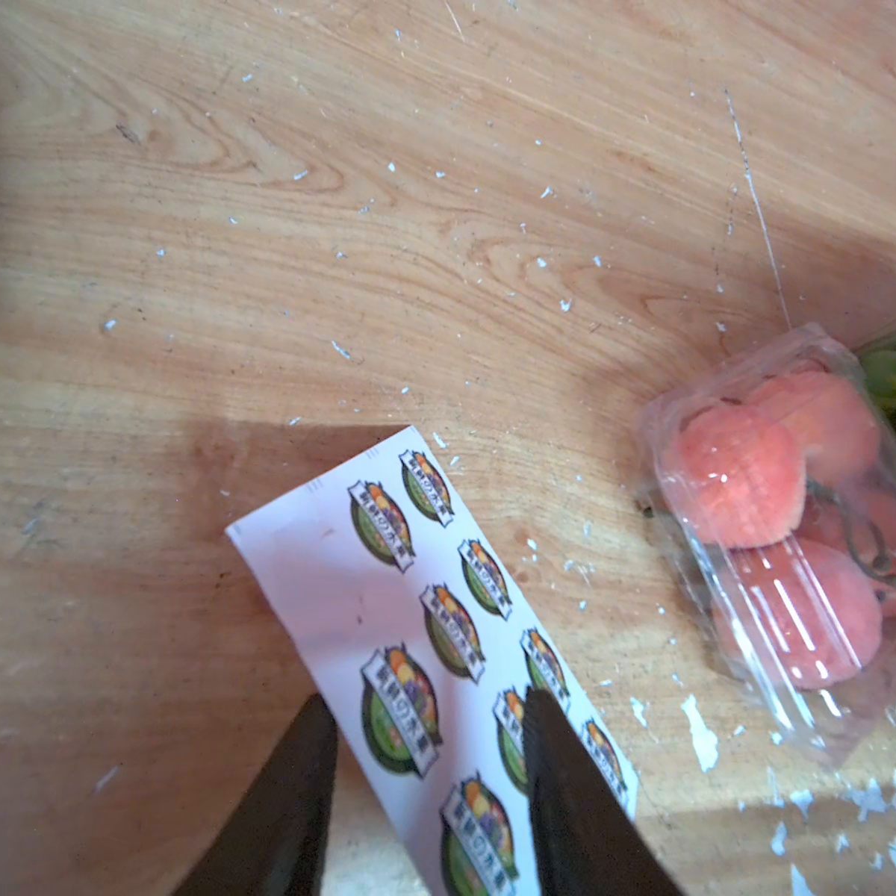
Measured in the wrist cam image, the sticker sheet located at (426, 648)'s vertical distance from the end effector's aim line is 6 millimeters up.
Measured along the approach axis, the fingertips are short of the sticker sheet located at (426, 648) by 10 millimeters.
